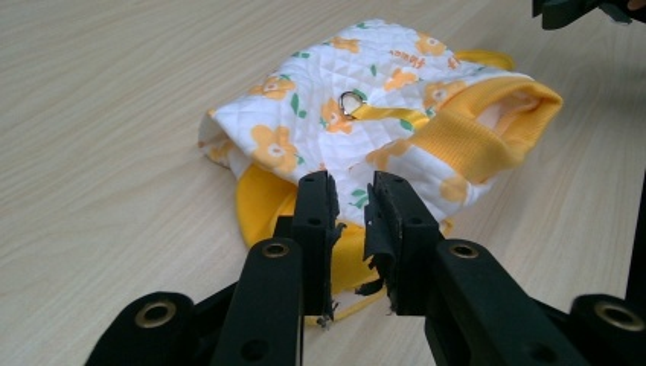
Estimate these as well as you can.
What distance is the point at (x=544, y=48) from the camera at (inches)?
13.5 in
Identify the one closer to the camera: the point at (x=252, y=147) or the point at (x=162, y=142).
the point at (x=252, y=147)
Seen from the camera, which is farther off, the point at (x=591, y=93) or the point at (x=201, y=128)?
the point at (x=591, y=93)
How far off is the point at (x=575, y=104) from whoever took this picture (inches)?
11.3 in
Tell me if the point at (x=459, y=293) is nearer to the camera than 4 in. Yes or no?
yes
